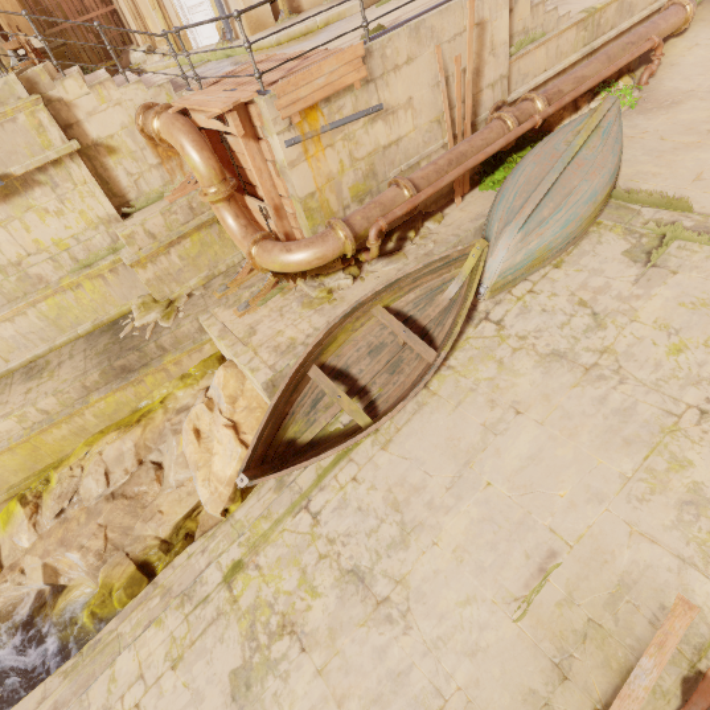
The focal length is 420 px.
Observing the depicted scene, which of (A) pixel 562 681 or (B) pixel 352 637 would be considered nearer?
(A) pixel 562 681

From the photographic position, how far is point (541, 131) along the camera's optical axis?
33.5 ft

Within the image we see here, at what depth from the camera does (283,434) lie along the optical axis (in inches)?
279

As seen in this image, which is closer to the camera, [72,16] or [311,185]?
[311,185]

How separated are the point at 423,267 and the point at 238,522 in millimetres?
5291

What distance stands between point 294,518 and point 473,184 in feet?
26.1

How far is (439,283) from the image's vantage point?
25.5 feet

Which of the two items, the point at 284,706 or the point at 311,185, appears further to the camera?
the point at 311,185

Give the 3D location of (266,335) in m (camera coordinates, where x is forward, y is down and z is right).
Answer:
(7.68, -0.36, -1.64)

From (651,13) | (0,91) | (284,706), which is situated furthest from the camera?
(651,13)

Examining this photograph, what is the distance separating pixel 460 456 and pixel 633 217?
5.32m

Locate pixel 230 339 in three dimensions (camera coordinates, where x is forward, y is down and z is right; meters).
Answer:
(7.85, -0.30, -2.36)

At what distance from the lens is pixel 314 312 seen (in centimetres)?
780

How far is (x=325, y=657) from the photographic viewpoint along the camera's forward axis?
537 centimetres

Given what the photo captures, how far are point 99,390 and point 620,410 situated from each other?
9.14 meters

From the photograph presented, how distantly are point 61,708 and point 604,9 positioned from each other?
17061 mm

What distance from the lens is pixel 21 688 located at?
7841 millimetres

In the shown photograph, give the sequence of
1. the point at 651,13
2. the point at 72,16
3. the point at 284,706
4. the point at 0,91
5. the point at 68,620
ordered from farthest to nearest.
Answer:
the point at 72,16
the point at 651,13
the point at 68,620
the point at 0,91
the point at 284,706

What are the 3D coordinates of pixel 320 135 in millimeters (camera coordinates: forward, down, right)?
(6836, -3555, -573)

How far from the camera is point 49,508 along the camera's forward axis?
8236mm

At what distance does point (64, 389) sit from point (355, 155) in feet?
23.4

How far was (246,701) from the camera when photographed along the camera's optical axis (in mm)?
5402

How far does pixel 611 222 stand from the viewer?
7.80 m
